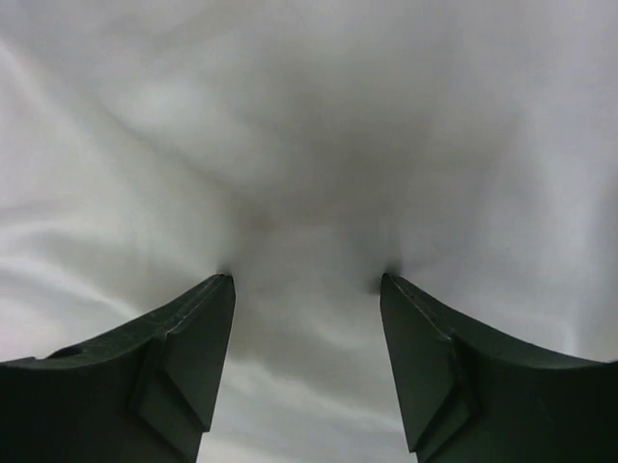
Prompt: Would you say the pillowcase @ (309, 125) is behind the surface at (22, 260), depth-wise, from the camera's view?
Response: Nope.

